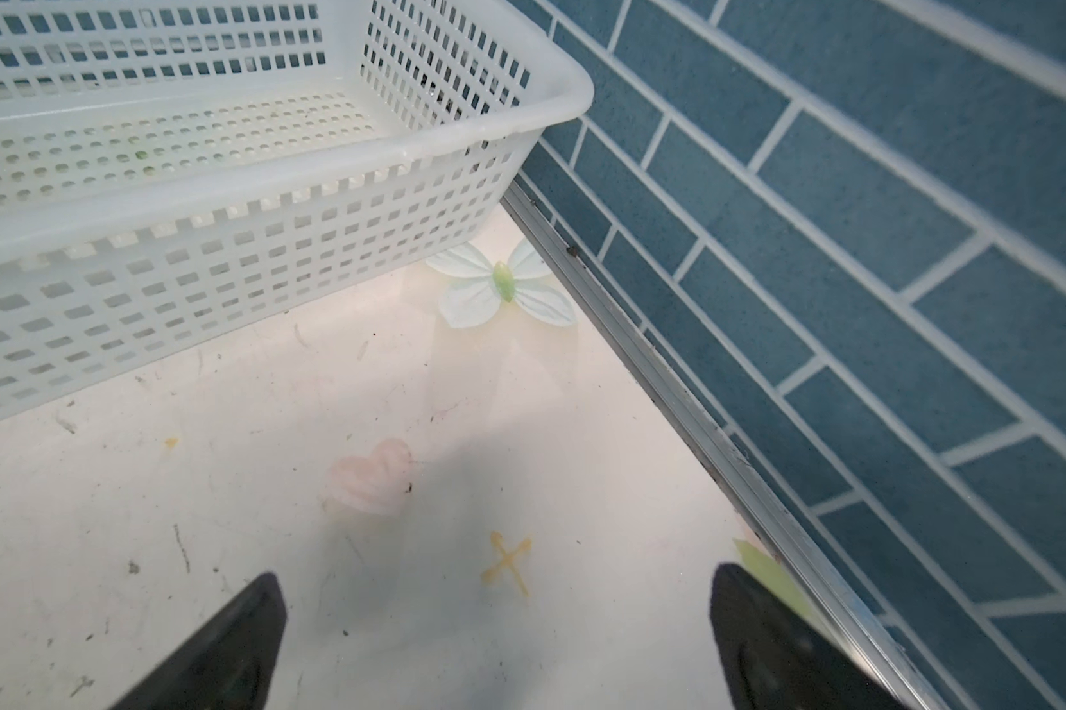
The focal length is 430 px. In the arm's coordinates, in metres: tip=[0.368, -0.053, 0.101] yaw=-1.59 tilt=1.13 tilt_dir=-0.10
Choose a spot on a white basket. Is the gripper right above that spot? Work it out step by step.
White basket: at (176, 136)
Going straight down, the gripper lands at: (448, 639)
Gap right in the image ≈ -0.193 m
Gap up in the image ≈ 0.257 m
Image right, in the arm's axes = (cos(yaw), sin(yaw)) = (cos(-1.59), sin(-1.59)) = (-0.019, -1.000)
Image up, in the arm's axes = (-sin(yaw), cos(yaw)) = (1.000, -0.019)
Move = gap right · image right + gap up · image up = -0.193 · (-0.019, -1.000) + 0.257 · (1.000, -0.019) = (0.261, 0.188) m
New position = tip + move = (0.368, -0.053) + (0.261, 0.188) = (0.629, 0.135) m
Length of the move = √(0.261² + 0.188²) = 0.322 m
Lined up (within 0.02 m)? 0.322 ≥ 0.02, so no
